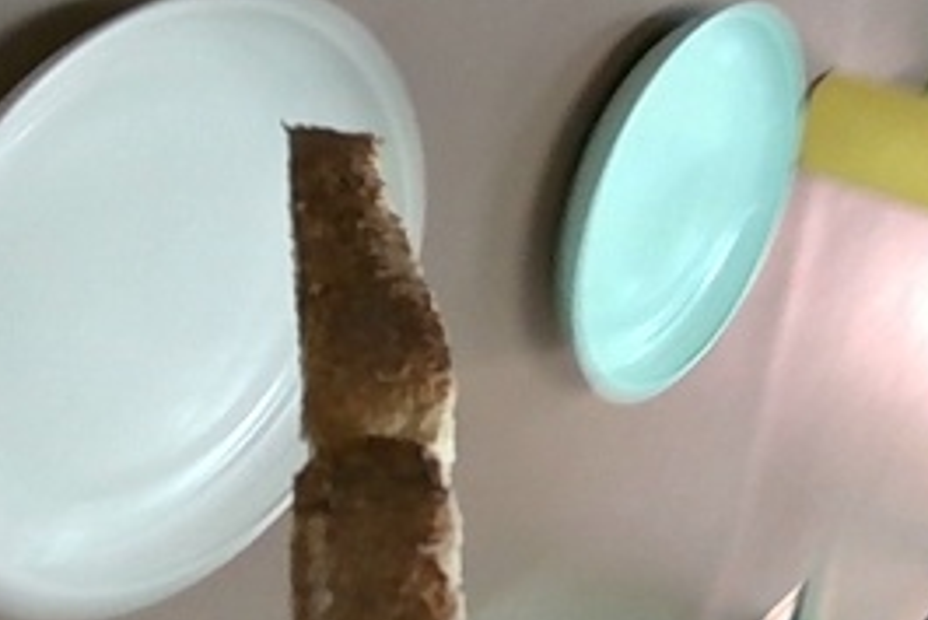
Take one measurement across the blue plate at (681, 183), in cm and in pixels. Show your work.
True span ≈ 20.5 cm
Edges: (599, 394), (755, 3)
Apparent span = √((755 − 599)² + (394 − 3)²) = 421 px
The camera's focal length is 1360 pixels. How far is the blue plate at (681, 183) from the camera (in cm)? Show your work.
Distance = focal length × true span ÷ apparent span = 1360 × 20.5 ÷ 421 = 66.2 cm
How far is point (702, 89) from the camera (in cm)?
68.3
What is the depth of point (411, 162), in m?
0.497
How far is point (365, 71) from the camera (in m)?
0.444
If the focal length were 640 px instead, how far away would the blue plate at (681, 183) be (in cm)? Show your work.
Distance = focal length × true span ÷ apparent span = 640 × 20.5 ÷ 421 = 31.2 cm
